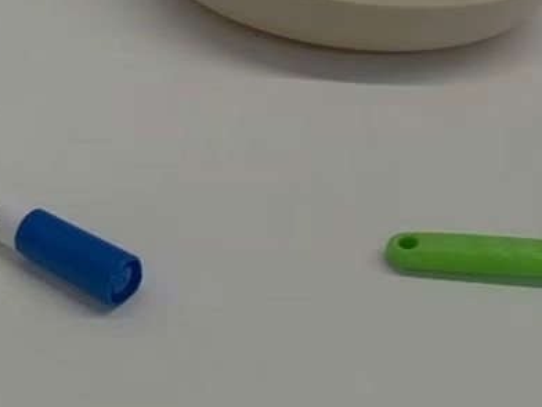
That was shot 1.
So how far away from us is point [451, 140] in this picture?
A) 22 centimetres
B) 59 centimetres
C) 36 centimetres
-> C)
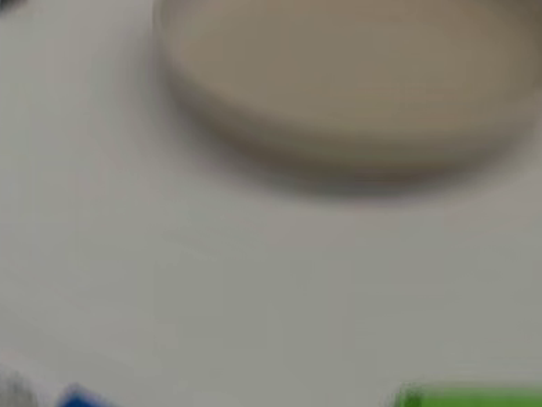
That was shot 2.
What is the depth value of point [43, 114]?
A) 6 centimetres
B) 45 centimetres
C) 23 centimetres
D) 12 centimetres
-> B)
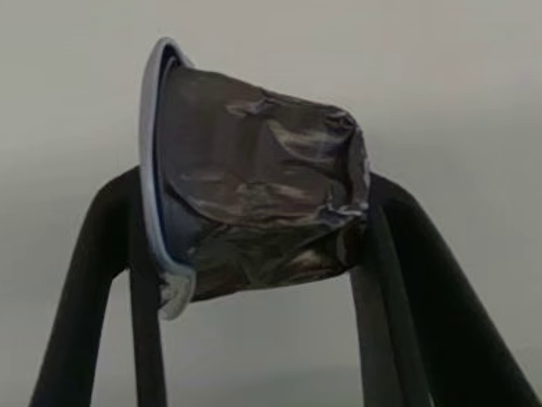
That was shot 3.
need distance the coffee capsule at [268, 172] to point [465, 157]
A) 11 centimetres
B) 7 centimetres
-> B)
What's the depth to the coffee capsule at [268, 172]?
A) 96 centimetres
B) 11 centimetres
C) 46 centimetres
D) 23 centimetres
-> B)
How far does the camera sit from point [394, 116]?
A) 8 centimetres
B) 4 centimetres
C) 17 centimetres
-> C)
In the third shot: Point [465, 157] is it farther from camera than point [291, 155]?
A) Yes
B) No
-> A)
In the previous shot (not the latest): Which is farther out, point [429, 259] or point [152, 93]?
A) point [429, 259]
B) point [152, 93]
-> B)
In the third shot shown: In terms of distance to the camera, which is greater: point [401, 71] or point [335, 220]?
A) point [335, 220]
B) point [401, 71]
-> B)
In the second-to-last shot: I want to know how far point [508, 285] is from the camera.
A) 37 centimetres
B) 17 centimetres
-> A)
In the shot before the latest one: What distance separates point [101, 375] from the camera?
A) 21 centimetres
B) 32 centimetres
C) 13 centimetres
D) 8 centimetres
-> B)
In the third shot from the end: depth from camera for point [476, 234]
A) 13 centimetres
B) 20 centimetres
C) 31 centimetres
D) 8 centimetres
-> C)
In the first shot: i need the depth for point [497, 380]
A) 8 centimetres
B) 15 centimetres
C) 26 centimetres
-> C)
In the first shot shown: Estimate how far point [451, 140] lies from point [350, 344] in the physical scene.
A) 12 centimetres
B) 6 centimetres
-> A)
